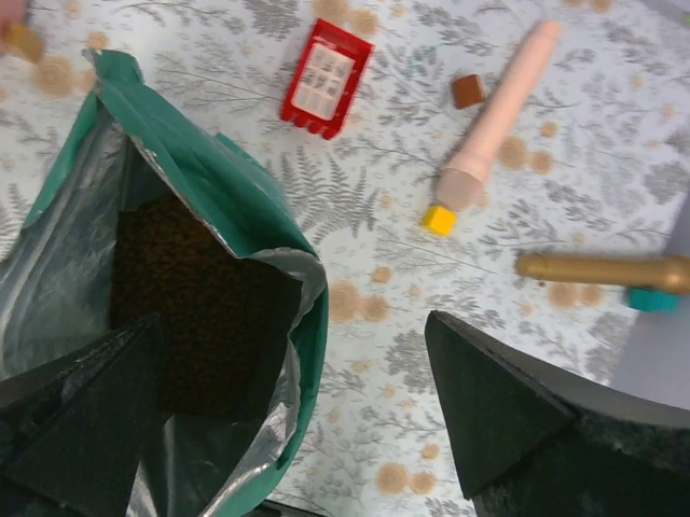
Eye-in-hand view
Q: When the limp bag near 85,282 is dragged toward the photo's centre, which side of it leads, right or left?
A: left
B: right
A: B: right
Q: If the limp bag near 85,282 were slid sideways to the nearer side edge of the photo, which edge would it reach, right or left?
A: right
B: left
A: B: left
